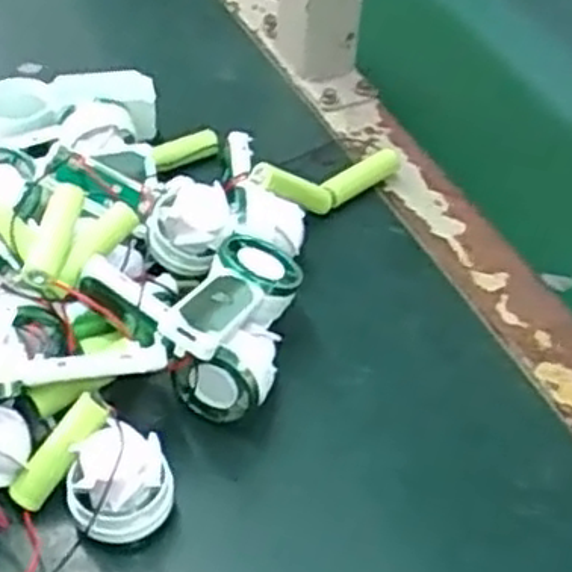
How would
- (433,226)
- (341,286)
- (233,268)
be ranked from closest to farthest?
(233,268)
(341,286)
(433,226)

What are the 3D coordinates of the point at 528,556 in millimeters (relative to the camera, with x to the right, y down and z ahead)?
(96, 107, 386)

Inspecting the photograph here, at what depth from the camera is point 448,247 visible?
525 mm

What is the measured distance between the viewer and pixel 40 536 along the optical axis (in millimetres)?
386

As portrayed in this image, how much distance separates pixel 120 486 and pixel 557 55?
1.560ft

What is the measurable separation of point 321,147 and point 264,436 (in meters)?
0.22

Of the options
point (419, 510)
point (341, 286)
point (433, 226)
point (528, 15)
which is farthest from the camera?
point (528, 15)

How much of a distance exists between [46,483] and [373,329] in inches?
6.73

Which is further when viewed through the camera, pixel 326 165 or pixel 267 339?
pixel 326 165

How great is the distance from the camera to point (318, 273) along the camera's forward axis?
0.49 meters

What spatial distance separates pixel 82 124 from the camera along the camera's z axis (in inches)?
21.40

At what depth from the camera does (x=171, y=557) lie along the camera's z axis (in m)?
0.38

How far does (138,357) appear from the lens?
1.302 feet

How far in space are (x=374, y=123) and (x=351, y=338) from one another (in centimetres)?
19.1

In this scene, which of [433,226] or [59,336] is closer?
[59,336]

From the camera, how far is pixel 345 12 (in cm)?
62.0

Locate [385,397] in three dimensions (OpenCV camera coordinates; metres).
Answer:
(0.045, 0.050, 0.439)

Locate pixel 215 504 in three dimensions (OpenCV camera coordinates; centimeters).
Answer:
(-2.9, 9.1, 40.3)

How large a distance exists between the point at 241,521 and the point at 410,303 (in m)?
0.15

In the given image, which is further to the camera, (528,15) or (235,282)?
(528,15)

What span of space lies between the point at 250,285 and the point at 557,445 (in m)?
0.15

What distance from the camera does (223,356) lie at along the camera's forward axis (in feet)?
1.32

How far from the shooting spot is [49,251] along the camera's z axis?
464 mm
